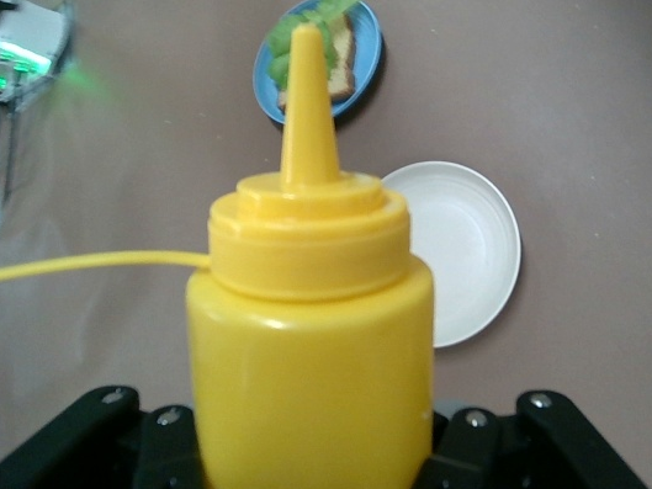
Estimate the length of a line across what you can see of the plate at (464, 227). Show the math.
Actual size ≈ 17.8 cm
Edge pixels: (437, 161), (487, 322)
Size in pixels = sqrt((487 - 437)^2 + (322 - 161)^2) = 169 px
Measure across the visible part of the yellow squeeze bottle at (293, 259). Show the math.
Actual size ≈ 3.9 cm
Edge pixels: (211, 259), (418, 259)
Size in pixels = 418 - 211 = 207 px
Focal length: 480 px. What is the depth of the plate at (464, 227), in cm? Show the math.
Distance from the camera = focal length * actual size / size in pixels = 480 * 17.8 / 169 = 50.6 cm
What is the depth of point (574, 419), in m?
0.097
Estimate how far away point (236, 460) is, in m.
0.082
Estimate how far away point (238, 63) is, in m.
0.721
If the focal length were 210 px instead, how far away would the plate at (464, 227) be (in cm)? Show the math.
Distance from the camera = focal length * actual size / size in pixels = 210 * 17.8 / 169 = 22.1 cm
